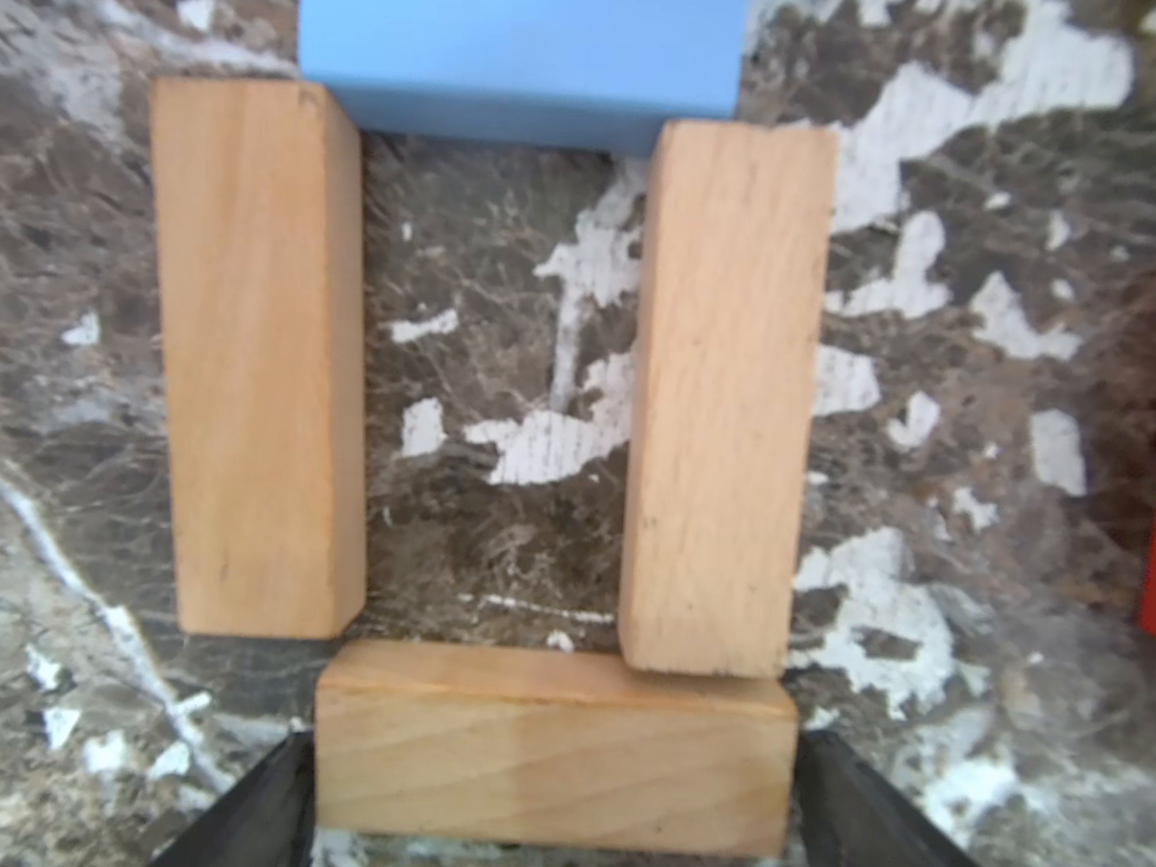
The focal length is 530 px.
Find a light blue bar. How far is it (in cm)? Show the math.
Pixel: (518, 59)
Opposite edges: (303, 76), (739, 76)
Apparent size = 739 - 303 = 436 px
Actual size ≈ 6.0 cm
Depth = focal length × actual size / apparent size = 530 × 6.0 / 436 = 7.3 cm
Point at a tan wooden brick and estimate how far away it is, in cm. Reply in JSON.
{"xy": [552, 772], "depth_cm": 8.5}
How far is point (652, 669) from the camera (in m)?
0.082
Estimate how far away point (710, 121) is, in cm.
7.3
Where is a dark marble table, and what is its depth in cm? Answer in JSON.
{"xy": [15, 481], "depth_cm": 9.3}
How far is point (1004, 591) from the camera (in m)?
0.095
